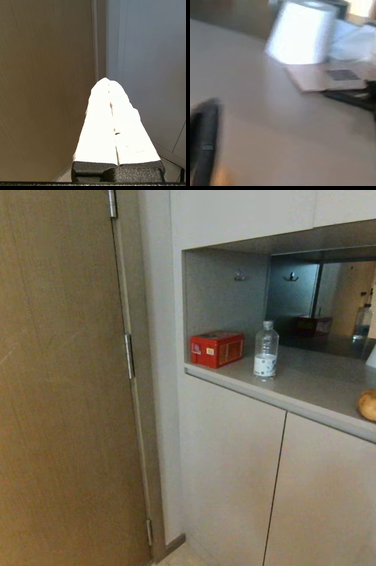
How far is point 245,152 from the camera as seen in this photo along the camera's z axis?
376 millimetres

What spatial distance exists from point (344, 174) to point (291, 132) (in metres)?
0.085

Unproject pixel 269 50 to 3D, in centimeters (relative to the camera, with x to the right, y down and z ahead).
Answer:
(-2.5, -7.2, 66.9)

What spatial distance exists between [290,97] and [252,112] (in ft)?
0.253

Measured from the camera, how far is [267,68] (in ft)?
1.983

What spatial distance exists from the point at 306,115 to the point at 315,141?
2.44 inches

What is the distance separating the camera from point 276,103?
496 millimetres

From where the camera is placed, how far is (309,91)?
0.547m

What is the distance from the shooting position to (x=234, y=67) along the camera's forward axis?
58.3cm

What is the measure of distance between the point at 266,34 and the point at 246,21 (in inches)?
3.58

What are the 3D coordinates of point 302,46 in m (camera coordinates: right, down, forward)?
(0.030, -0.074, 0.631)

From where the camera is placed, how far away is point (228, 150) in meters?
0.376

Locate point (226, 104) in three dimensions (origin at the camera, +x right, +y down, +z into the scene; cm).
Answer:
(-7.0, 1.5, 46.5)

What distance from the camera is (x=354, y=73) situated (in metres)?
0.614

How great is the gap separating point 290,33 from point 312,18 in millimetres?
43

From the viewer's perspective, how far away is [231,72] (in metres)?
0.560

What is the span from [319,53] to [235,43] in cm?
15.4

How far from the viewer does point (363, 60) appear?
66.6cm
